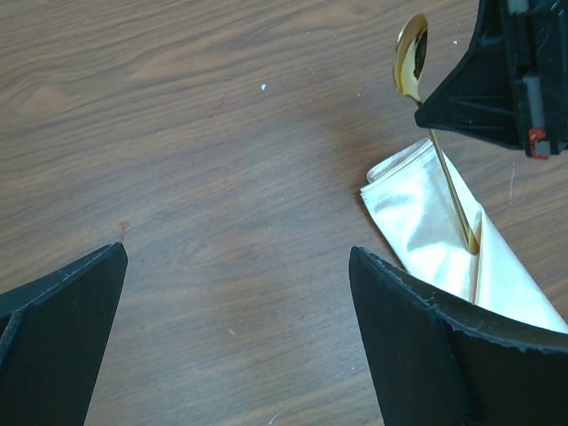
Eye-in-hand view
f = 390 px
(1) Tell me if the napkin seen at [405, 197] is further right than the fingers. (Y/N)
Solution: Y.
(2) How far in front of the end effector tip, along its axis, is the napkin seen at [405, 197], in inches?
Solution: Still 5.3 in.
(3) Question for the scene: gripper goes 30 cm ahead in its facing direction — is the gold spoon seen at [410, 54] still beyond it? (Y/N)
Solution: N.
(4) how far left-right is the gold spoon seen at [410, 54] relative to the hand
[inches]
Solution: 4.3 in to the right, roughly.
